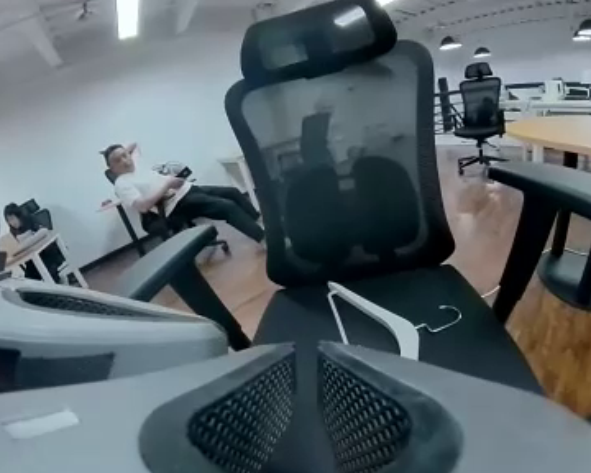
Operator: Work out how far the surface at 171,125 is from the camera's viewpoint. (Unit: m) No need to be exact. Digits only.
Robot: 2.8
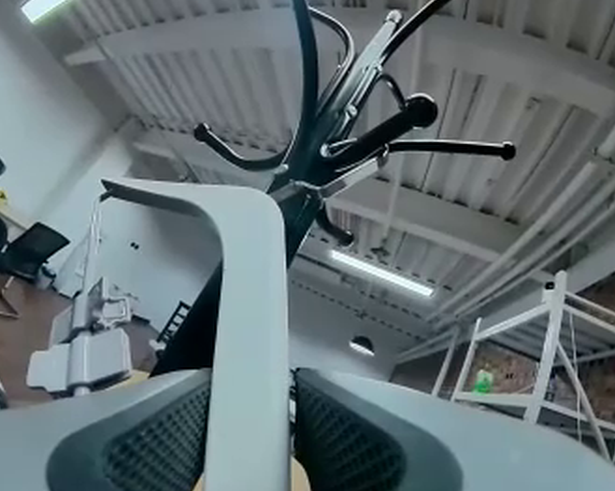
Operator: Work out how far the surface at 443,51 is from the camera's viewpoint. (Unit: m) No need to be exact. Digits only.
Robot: 1.1
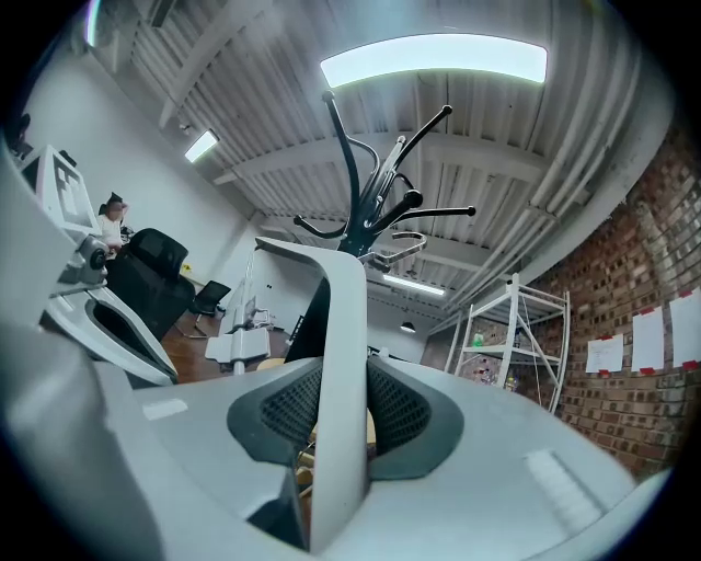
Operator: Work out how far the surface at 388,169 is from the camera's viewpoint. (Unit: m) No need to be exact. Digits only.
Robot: 0.3
